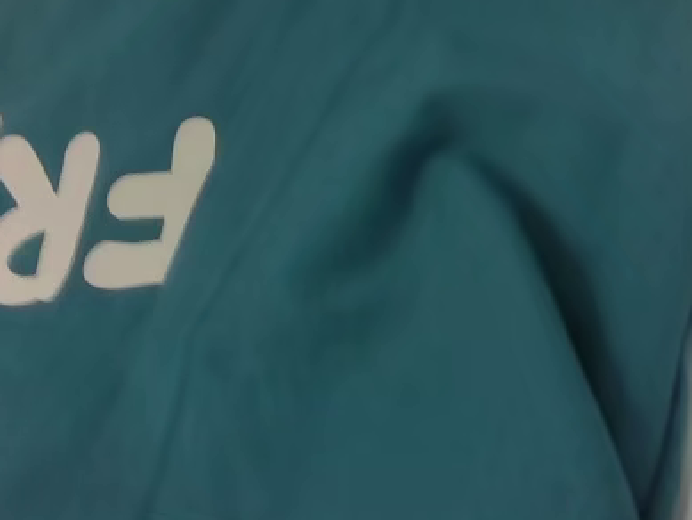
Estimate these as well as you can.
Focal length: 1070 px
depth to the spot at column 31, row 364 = 28 centimeters
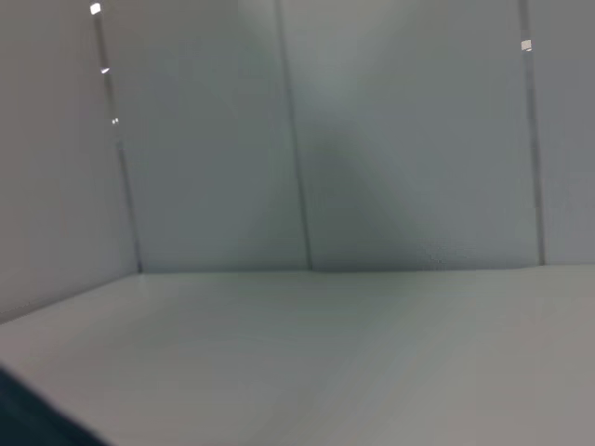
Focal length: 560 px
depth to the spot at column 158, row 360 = 64 centimeters
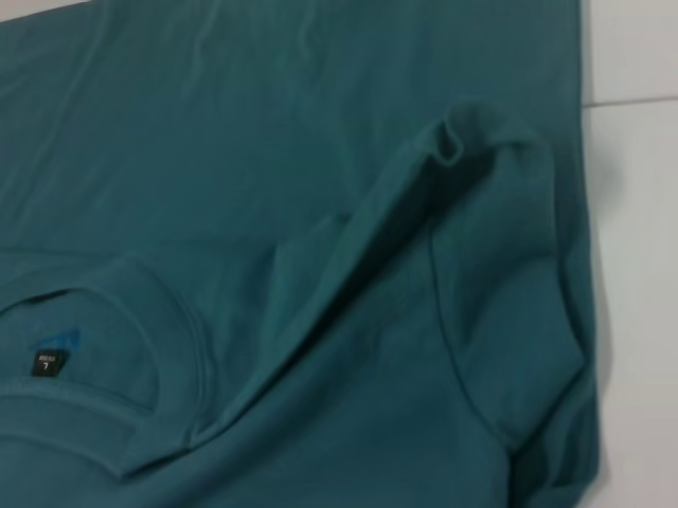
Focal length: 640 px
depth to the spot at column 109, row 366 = 32 centimeters
